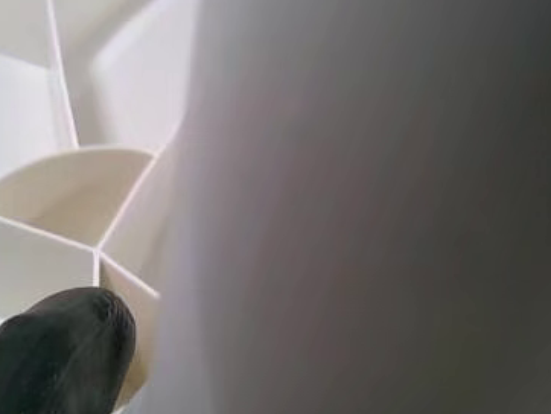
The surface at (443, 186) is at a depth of 58 millimetres.
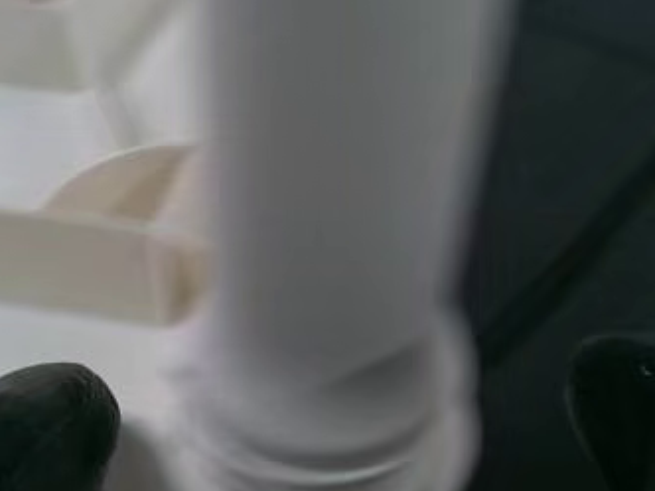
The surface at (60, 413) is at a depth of 79 millimetres.
